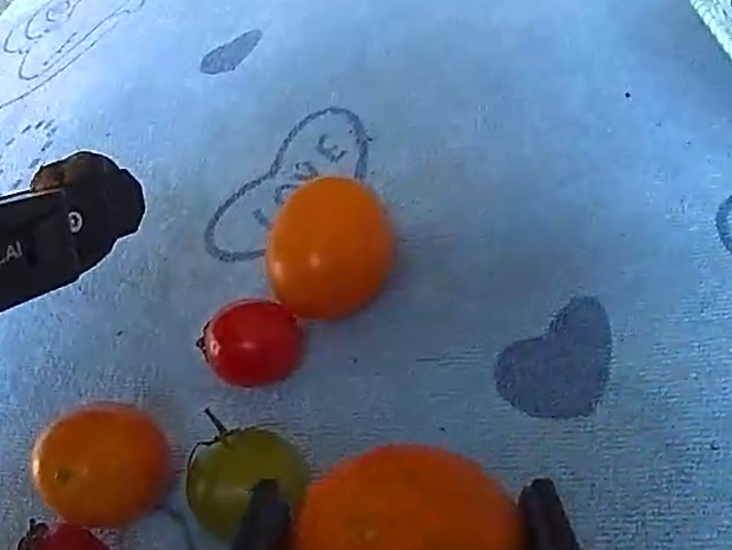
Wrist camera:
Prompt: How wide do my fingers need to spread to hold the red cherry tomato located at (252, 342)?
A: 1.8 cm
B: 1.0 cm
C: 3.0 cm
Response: C

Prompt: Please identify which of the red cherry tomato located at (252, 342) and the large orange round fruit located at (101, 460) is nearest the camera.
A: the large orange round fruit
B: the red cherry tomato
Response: A

